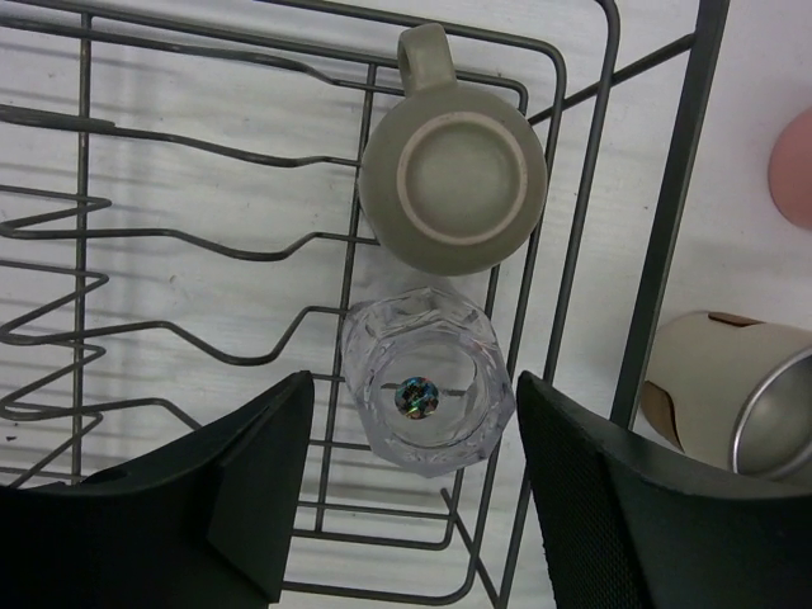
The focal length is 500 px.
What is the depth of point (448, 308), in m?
0.152
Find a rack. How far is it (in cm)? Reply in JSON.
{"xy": [703, 41], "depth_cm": 11.2}
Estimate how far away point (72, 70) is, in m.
0.203
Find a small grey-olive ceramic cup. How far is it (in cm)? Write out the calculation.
Pixel: (452, 183)
Opposite edges: (375, 130), (546, 183)
Size in pixels = sqrt((546 - 375)**2 + (183 - 130)**2) = 179 px
True size ~ 5.4 cm
Distance from the camera = focal length * true size / size in pixels = 500 * 5.4 / 179 = 15.1 cm
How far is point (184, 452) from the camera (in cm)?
8.5
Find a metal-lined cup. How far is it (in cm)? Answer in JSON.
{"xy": [728, 377], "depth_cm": 17.6}
